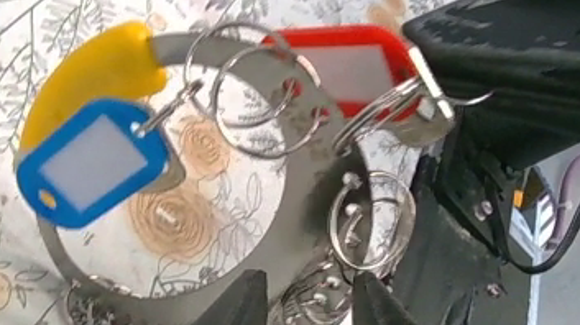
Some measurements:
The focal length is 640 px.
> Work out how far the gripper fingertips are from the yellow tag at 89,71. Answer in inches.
3 inches
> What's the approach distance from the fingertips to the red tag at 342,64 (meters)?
0.03 meters
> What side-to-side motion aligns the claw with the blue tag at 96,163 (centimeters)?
left 5 centimeters
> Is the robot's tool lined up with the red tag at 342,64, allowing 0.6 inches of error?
no
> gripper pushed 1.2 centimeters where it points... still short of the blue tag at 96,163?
yes
